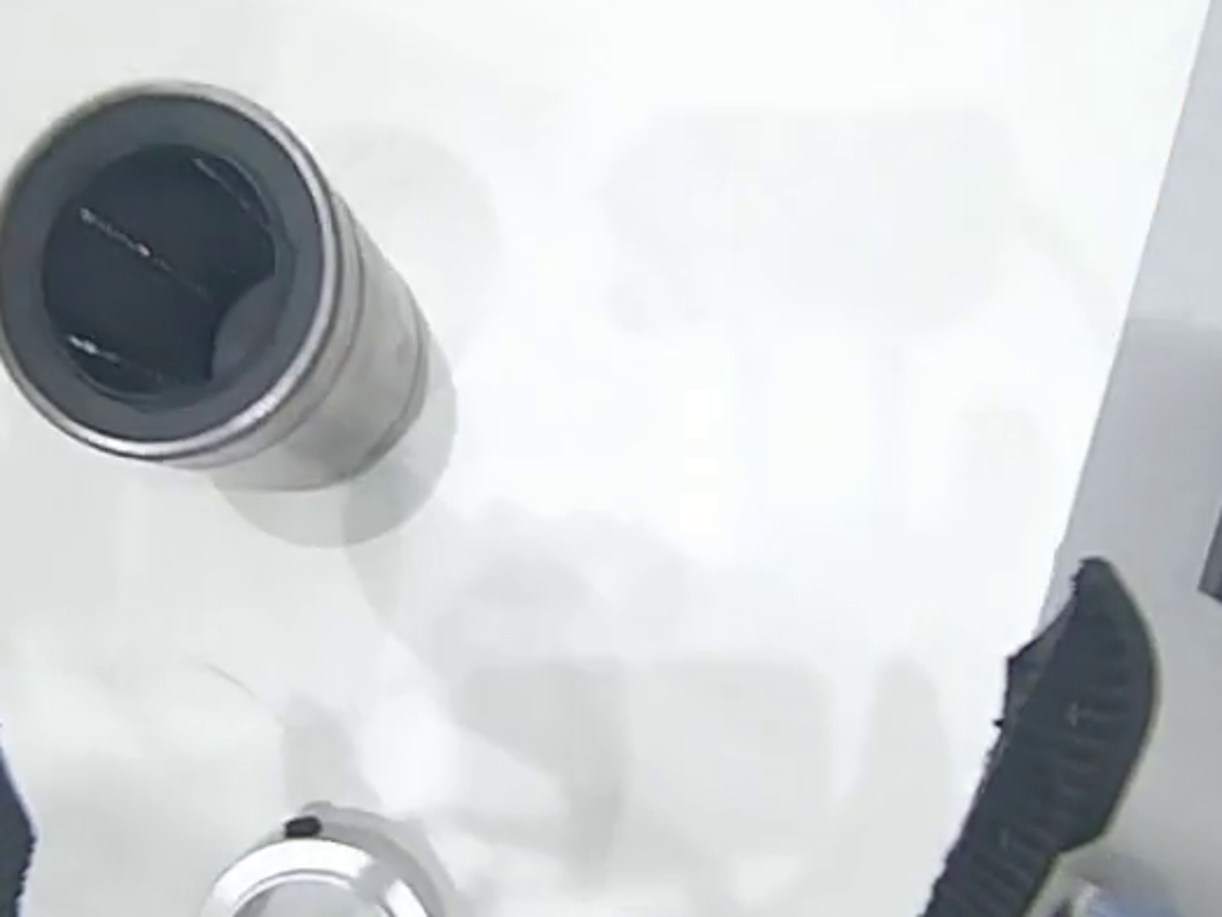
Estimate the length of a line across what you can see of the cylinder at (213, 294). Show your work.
Actual span ~ 4.9 cm
Opposite edges: (47, 415), (342, 202)
Span in the image = sqrt((342 - 47)**2 + (415 - 202)**2) = 364 px
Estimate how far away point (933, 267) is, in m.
0.201
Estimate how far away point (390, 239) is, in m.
0.212
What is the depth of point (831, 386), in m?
0.205
